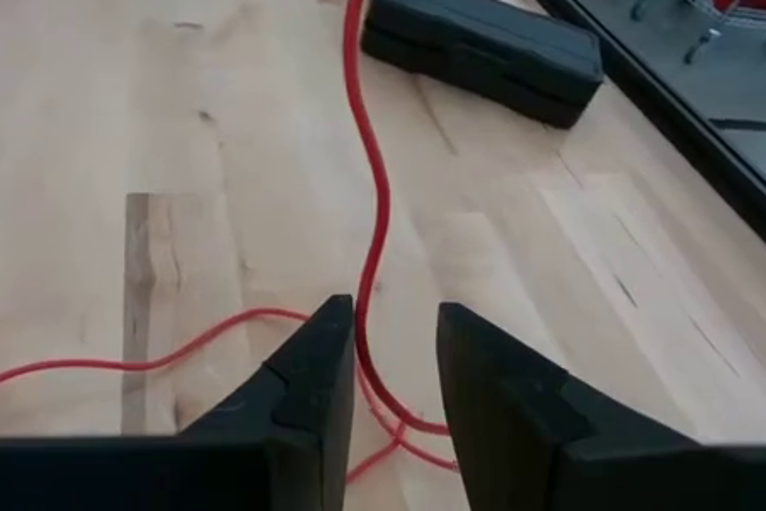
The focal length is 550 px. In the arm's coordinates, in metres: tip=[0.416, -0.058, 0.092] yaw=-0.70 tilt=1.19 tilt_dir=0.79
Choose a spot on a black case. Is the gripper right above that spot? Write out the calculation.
Black case: pixel (508, 53)
Where the gripper would land: (322, 506)
Gap right in the picture ~ 0.101 m
Gap up in the picture ~ 0.263 m
Picture right, in the arm's axes = (cos(yaw), sin(yaw)) = (cos(-0.70), sin(-0.70)) = (0.765, -0.644)
Picture up, in the arm's axes = (-sin(yaw), cos(yaw)) = (0.644, 0.765)
Move = gap right * picture right + gap up * picture up = 0.101 * (0.765, -0.644) + 0.263 * (0.644, 0.765) = (0.247, 0.136) m
Goal = tip + move = (0.416, -0.058) + (0.247, 0.136) = (0.663, 0.078) m
Distance to move = sqrt(0.247**2 + 0.136**2) = 0.282 m
Lined up (within 0.02 m)? 0.282 >= 0.02, so no
